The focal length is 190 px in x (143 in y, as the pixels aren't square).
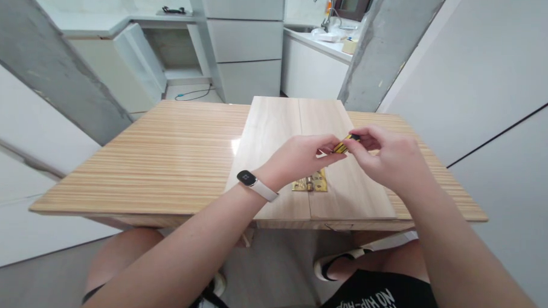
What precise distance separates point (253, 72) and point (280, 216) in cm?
152.4

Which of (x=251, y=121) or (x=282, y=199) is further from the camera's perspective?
(x=251, y=121)

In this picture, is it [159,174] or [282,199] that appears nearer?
[282,199]

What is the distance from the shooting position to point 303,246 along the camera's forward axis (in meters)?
0.969

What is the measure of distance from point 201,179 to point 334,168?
294 millimetres

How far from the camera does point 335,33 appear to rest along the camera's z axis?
1053mm

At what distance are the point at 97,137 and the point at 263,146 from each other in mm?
408

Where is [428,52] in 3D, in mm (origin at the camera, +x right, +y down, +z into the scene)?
(497, -430, 503)

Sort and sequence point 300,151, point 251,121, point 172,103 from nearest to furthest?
point 300,151, point 251,121, point 172,103

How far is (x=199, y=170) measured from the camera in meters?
0.445

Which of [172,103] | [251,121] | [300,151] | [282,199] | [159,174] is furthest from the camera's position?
[172,103]

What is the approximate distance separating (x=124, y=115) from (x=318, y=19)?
7.026 ft

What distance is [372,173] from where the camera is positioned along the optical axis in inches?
9.59

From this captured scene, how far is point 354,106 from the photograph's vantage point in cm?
85.8

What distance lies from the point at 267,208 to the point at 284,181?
0.126 metres

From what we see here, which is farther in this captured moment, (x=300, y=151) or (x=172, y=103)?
(x=172, y=103)

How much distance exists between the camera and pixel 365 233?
1.014 meters

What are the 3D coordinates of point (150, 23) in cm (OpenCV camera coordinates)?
(-105.2, -147.4, 156.1)

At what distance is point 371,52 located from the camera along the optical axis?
63.1 cm

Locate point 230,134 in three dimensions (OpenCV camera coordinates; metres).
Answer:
(-0.118, -0.073, 0.531)

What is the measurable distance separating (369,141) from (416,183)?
0.345ft

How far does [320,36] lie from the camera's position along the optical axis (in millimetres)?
1040

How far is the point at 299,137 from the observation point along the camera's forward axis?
300mm
